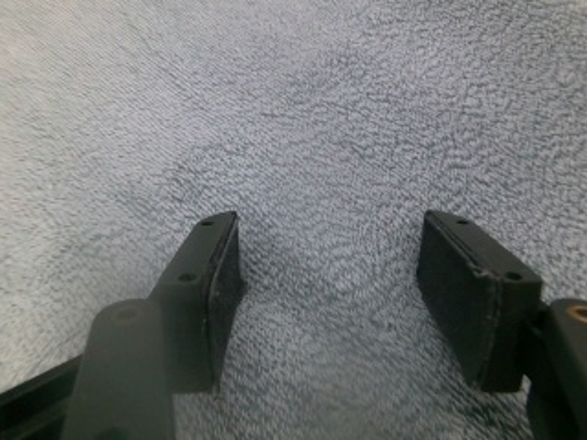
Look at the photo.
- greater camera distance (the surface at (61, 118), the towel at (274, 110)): The surface at (61, 118).
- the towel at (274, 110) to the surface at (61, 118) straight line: 10.0 cm.
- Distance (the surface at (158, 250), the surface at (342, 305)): 6.4 cm.
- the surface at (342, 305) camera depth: 10.0 cm.
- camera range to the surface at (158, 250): 12.9 cm.
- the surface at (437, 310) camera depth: 8.8 cm.
